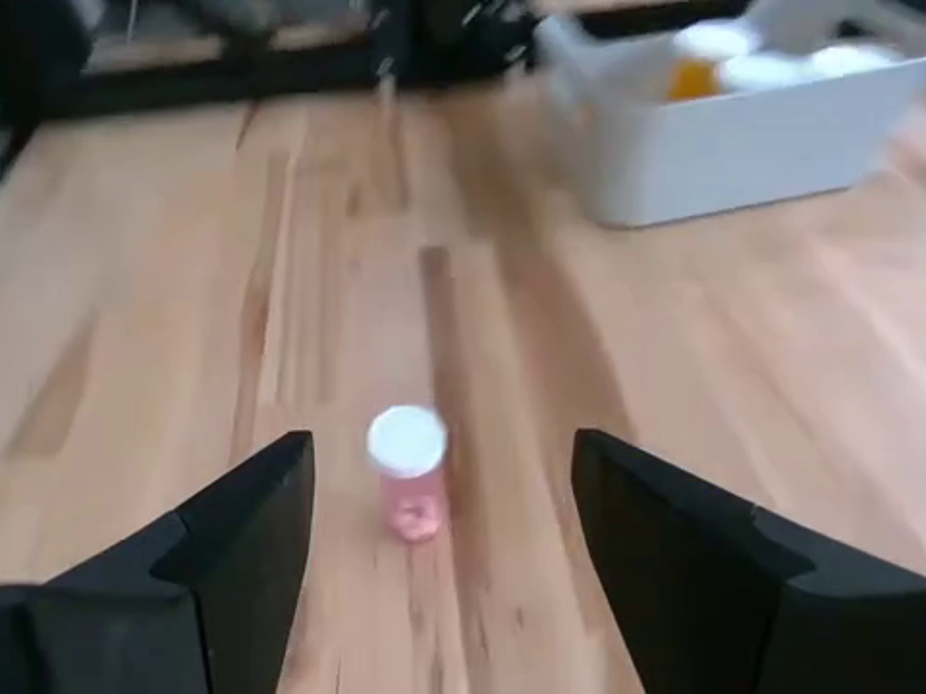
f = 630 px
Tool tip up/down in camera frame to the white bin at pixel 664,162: Up
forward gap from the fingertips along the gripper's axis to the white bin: 25 cm
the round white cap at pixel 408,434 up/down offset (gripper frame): Down 5 cm
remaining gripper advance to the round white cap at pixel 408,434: 9 cm
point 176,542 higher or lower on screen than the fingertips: Lower
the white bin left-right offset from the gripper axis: Right 13 cm
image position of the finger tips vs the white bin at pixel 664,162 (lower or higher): Lower
